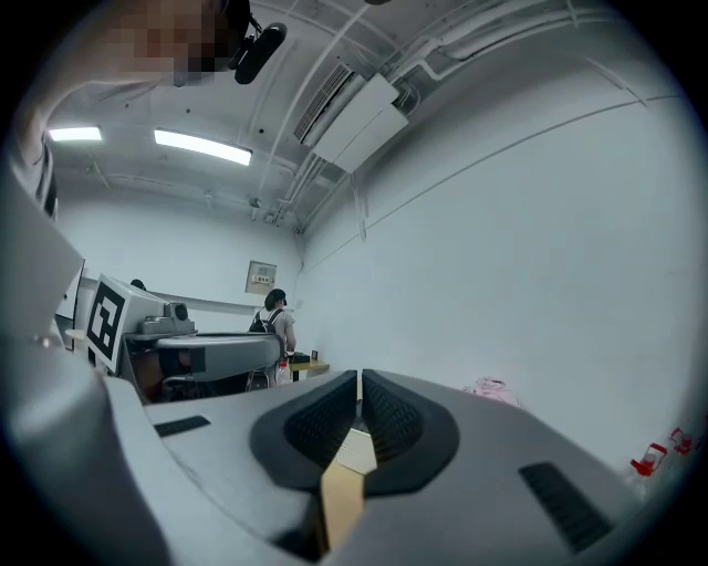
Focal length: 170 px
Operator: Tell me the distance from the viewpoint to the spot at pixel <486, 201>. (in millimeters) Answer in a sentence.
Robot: The distance from the camera to the spot at pixel <486, 201> comes out to 810 mm.
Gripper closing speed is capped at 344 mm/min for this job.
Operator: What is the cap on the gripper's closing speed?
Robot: 344 mm/min
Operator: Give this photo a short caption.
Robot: Gripper's view of a white-walled workroom
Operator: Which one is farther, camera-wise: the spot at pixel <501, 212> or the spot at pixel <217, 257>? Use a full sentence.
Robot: Between the spot at pixel <501, 212> and the spot at pixel <217, 257>, the more distant from the lens is the spot at pixel <217, 257>.
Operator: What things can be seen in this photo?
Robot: A gripper with black jaws, a black-and-white square marker, a person with a backpack, ceiling lights, a white ceiling unit, a framed picture on the wall, a pink item and some red-topped items.
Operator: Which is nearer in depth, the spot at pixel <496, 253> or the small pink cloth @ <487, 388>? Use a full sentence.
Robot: Depth-wise, of the spot at pixel <496, 253> and the small pink cloth @ <487, 388>, the nearer is the small pink cloth @ <487, 388>.
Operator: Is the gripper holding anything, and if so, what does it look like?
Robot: A flat, tan, strip-like piece seems to be between the jaws.
